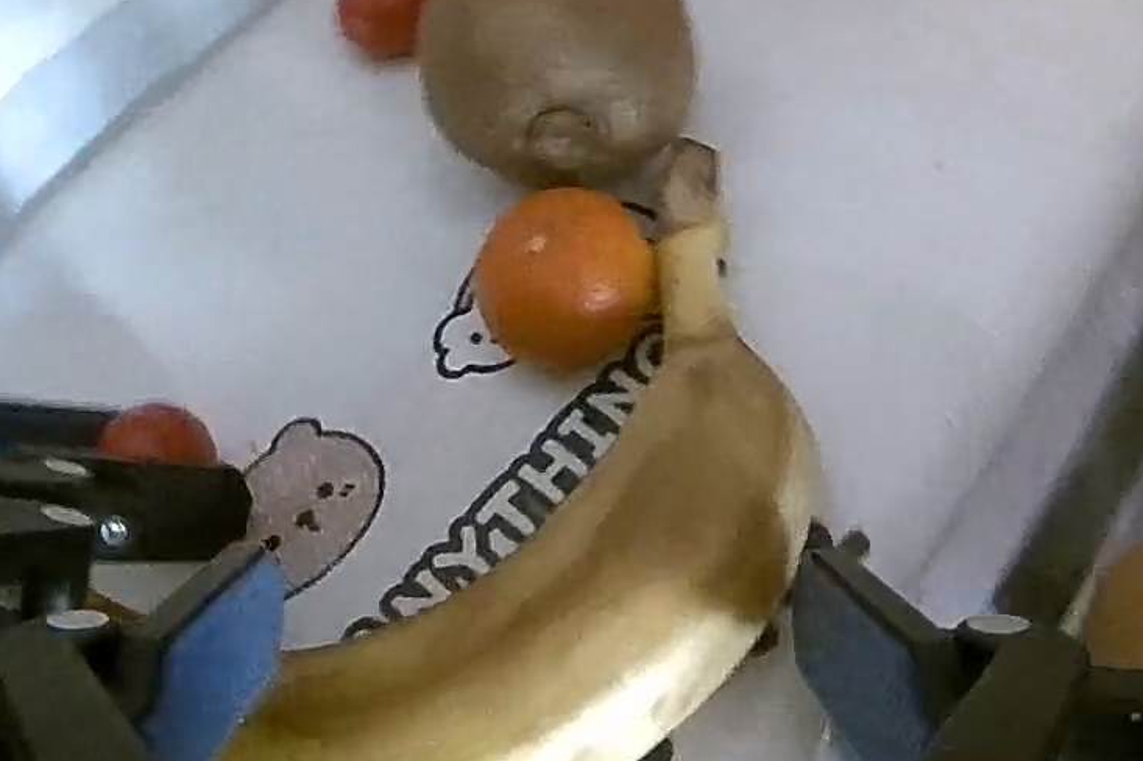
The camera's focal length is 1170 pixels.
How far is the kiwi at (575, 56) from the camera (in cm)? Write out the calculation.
Actual size ≈ 5.5 cm
Edges: (418, 56), (694, 56)
Size in pixels = 694 - 418 = 276 px
Depth = focal length * actual size / size in pixels = 1170 * 5.5 / 276 = 23.3 cm
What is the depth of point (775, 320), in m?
0.217
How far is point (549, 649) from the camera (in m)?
0.128
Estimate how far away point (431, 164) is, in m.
0.269
